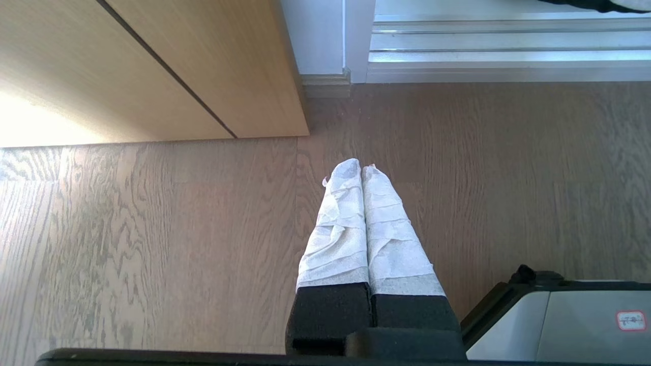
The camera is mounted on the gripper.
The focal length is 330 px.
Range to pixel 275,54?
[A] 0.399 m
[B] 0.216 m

[A] 0.399 m

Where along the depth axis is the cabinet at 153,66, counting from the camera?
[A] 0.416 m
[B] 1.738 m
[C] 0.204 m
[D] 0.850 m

[A] 0.416 m

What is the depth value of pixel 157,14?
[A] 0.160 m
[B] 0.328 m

[B] 0.328 m

